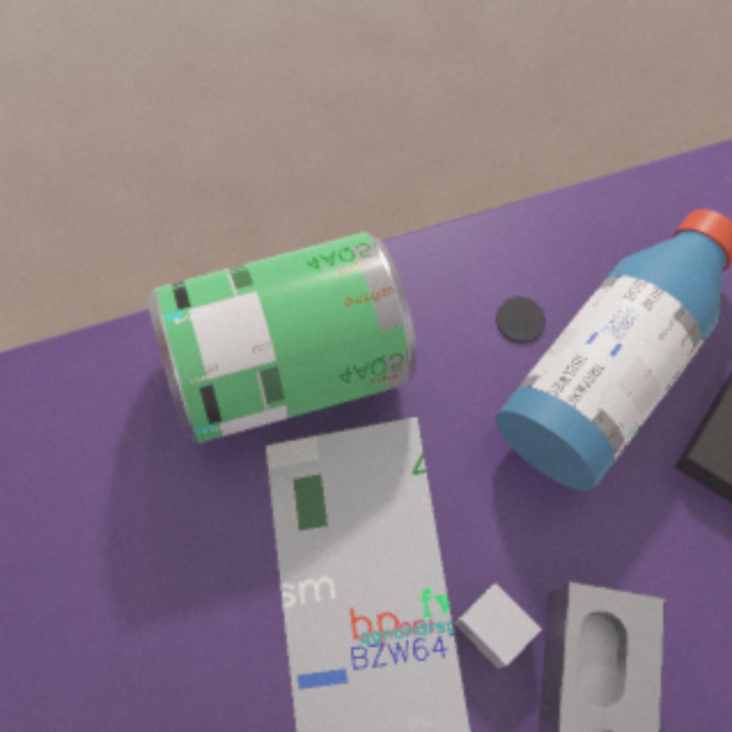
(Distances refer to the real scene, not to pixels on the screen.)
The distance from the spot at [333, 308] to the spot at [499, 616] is 151 millimetres.
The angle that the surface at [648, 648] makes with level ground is 0 deg.
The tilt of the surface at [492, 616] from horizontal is 0 deg.
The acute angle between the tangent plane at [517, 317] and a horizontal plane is 0 deg.
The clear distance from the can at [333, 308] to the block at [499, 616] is 96 millimetres.
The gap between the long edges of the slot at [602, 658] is 20 millimetres.
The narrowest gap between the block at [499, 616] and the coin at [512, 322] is 124 millimetres.
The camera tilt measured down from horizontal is 70 deg.
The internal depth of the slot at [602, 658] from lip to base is 14 millimetres.
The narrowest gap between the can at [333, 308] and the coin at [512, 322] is 55 millimetres.
